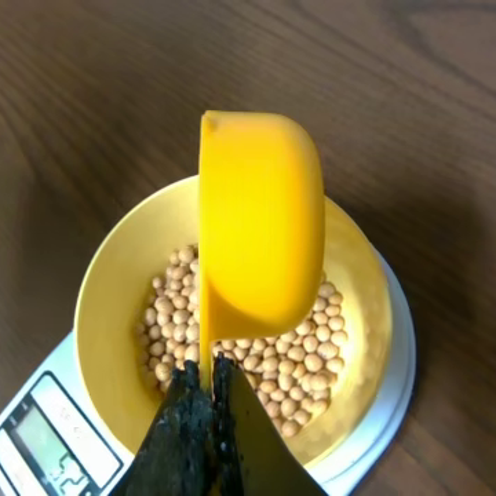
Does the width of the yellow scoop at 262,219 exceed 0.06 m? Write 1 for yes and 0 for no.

0

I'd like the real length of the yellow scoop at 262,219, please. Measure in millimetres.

57 mm.

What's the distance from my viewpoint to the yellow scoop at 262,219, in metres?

0.101 m.

